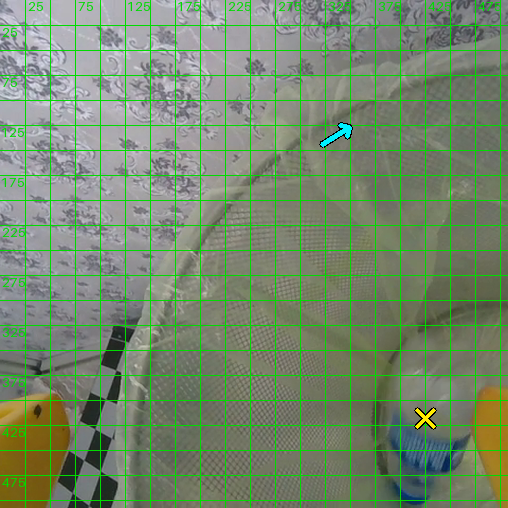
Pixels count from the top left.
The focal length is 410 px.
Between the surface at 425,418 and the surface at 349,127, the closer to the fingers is the surface at 349,127.
